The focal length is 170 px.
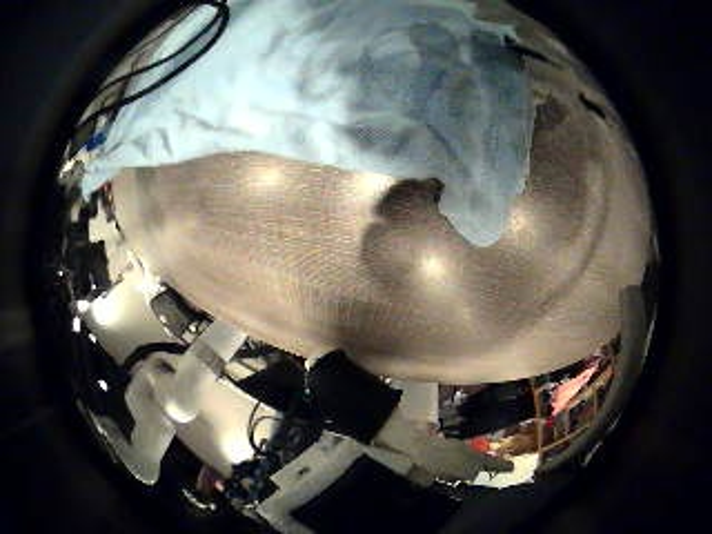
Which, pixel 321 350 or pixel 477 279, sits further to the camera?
pixel 321 350

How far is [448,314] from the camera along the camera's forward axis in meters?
0.111

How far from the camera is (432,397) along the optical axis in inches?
8.70

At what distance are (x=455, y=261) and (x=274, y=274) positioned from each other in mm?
135

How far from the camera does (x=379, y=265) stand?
0.105 meters

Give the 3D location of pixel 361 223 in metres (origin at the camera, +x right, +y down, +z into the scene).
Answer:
(0.007, -0.022, 0.094)

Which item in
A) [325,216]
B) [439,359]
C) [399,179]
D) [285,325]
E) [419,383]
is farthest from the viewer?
[419,383]

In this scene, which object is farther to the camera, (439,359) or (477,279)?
(439,359)

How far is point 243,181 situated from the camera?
0.319 ft

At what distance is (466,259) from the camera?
3.42 inches

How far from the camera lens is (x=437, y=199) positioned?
7.6 cm

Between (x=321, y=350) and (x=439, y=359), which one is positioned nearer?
(x=439, y=359)

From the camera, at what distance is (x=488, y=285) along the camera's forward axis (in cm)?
9.1

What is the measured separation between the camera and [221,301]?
203 millimetres

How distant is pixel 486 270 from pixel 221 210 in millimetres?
200

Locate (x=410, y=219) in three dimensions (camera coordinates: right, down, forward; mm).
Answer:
(32, -23, 85)

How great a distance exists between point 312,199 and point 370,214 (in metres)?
0.035

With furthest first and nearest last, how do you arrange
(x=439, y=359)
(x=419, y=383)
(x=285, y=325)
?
(x=419, y=383) → (x=285, y=325) → (x=439, y=359)

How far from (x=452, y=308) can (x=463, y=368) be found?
10.6 centimetres

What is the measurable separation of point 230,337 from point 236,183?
401 mm

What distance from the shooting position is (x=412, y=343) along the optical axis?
0.454ft

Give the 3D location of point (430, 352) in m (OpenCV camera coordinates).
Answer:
(0.078, 0.086, 0.140)
